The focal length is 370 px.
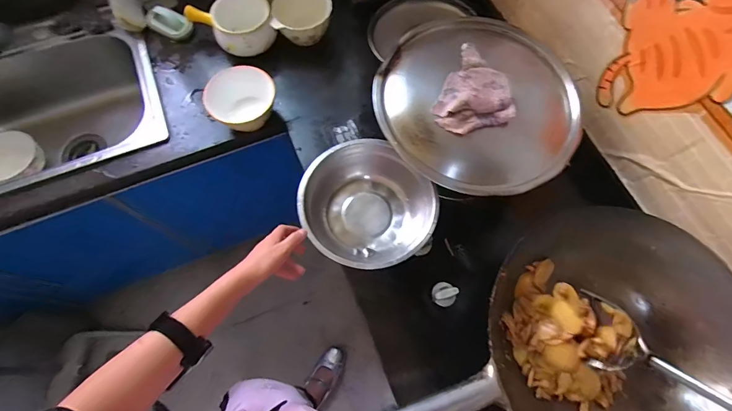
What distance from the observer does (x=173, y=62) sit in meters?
0.798

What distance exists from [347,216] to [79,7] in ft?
2.371

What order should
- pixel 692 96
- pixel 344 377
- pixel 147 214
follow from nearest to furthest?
pixel 692 96 → pixel 147 214 → pixel 344 377

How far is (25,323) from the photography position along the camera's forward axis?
99.5 centimetres

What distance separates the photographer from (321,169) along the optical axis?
64.7 cm

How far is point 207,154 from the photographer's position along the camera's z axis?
2.613 ft

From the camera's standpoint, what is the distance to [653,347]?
560 mm

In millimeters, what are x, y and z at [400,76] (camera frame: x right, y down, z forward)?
(57, -212, 604)

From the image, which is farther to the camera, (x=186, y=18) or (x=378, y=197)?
(x=186, y=18)

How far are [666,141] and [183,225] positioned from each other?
1.140m

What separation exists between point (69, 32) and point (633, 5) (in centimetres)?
107.2

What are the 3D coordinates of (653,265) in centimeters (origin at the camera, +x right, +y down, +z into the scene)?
(42.9, 9.0, 55.0)

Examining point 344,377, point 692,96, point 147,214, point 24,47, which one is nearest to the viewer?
point 692,96

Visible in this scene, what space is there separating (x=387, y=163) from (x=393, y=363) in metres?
0.361

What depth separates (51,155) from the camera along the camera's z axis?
0.855m

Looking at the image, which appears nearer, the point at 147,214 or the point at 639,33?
the point at 639,33

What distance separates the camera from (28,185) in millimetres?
671

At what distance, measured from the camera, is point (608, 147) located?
670 millimetres

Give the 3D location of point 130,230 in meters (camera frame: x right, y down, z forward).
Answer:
(-0.627, 0.067, 0.983)

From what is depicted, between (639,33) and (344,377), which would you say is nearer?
(639,33)

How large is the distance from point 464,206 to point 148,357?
644 mm

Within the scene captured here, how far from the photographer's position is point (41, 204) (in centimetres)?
67.5

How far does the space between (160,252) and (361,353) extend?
749mm
